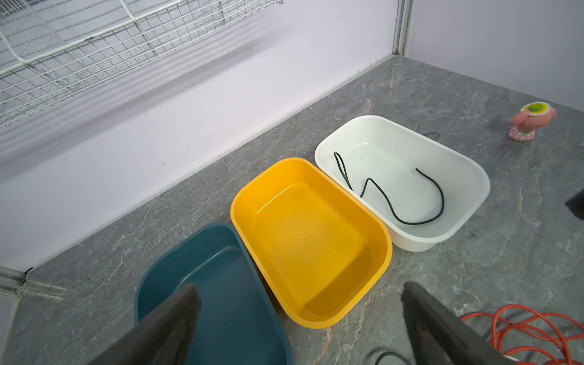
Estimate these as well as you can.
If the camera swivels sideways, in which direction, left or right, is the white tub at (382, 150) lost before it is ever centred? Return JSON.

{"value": "left"}

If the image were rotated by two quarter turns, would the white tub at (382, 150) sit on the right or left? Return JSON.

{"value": "left"}

